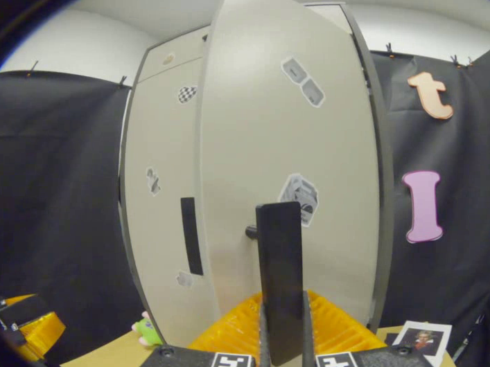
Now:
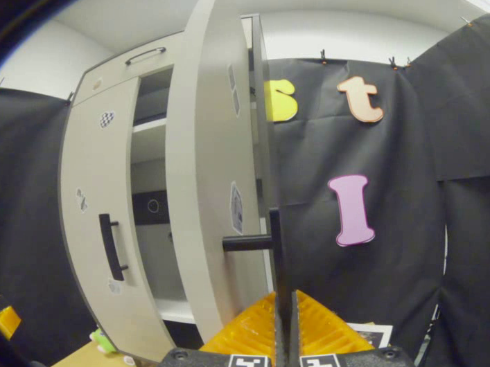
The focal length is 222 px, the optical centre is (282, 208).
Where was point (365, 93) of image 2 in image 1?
[435, 89]
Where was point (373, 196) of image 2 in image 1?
[444, 194]
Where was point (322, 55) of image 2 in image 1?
[388, 48]
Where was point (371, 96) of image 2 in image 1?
[440, 93]
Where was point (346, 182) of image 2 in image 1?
[420, 178]
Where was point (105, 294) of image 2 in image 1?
[169, 286]
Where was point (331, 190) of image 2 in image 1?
[405, 185]
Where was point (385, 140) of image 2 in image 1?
[455, 138]
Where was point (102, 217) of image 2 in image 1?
[184, 201]
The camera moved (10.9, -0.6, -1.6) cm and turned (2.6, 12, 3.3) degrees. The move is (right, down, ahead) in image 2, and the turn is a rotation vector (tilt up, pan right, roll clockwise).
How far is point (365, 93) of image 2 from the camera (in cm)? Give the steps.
Match in image 1: (435, 89)
Lens distortion: too large to triangulate
Depth by eye ≈ 84.5 cm
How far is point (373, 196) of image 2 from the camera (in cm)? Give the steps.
Match in image 1: (444, 194)
Lens distortion: too large to triangulate
Depth by eye ≈ 84.9 cm
